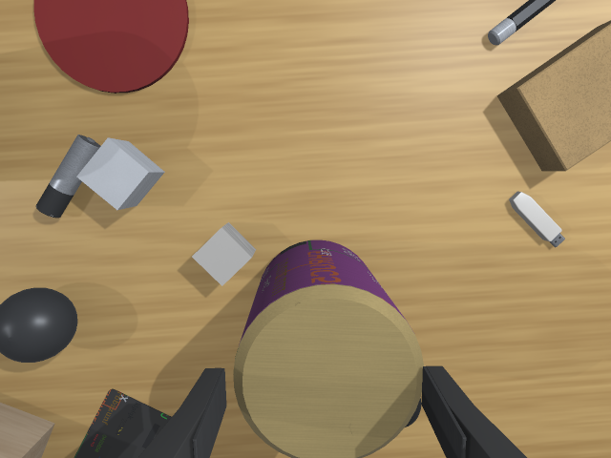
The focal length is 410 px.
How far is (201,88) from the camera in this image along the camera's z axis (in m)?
0.24

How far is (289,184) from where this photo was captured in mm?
253

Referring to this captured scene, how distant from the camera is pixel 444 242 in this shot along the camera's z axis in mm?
260

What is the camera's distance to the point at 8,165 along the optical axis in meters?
0.25

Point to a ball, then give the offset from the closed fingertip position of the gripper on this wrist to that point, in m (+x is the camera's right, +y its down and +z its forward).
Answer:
(36,324), offset (-0.153, -0.008, 0.066)

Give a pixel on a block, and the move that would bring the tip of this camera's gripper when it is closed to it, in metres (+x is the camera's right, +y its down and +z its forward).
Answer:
[224, 254], offset (-0.053, -0.046, 0.077)

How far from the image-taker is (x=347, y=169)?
25.3 centimetres

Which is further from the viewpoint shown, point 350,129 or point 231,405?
point 231,405

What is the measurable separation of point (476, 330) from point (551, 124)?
0.13 meters

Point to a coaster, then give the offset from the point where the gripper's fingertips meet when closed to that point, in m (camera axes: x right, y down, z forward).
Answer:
(114, 40), offset (-0.117, -0.169, 0.079)

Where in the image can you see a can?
(326, 357)

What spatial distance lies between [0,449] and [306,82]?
0.28 m

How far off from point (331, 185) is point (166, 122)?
10.7cm

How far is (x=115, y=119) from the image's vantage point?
24.6 cm

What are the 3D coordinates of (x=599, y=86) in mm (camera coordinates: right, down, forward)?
(161, -78, 225)

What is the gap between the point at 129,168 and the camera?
0.22 meters

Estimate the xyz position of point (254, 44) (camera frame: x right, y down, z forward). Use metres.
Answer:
(-0.030, -0.109, 0.242)

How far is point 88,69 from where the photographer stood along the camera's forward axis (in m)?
0.24

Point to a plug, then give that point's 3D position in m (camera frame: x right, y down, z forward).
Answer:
(537, 218), at (0.142, -0.006, 0.252)

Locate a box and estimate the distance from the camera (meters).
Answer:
[565, 103], 0.226 meters

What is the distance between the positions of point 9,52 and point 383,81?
220 mm

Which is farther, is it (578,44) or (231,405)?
(231,405)
